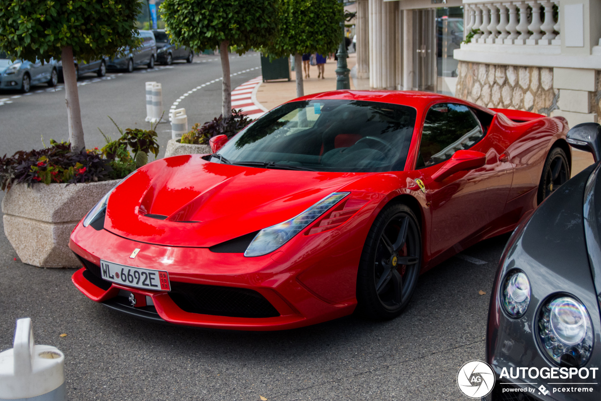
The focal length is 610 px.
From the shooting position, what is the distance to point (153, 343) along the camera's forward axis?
3.32m

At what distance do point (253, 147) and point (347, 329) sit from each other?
143cm

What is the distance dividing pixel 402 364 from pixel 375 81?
47.9 feet

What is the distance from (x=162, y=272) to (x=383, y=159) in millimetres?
1530

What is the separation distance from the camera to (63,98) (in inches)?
691

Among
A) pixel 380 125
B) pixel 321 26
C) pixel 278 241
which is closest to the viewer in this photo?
pixel 278 241

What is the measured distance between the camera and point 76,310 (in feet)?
12.4

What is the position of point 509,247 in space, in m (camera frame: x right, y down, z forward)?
(0.78, 0.17, 2.28)

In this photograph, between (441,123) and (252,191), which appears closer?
(252,191)

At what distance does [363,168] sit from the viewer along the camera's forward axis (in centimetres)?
368

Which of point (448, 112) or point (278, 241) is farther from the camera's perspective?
point (448, 112)

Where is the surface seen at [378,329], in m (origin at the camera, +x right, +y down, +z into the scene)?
(0.44, 0.72, 3.43)

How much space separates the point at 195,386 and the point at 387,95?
2453mm

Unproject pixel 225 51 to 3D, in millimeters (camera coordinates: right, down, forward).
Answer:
(-912, -1799, 7420)

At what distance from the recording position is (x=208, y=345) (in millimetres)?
3293

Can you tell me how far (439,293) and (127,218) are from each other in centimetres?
200

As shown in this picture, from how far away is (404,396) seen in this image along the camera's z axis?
2749mm

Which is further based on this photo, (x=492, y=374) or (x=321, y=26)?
(x=321, y=26)

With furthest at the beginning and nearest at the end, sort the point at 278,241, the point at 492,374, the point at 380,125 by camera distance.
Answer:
the point at 380,125, the point at 278,241, the point at 492,374

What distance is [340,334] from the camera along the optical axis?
3.39 meters

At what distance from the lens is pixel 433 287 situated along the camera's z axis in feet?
13.3

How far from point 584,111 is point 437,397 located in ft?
21.3

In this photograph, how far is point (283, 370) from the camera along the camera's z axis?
119 inches
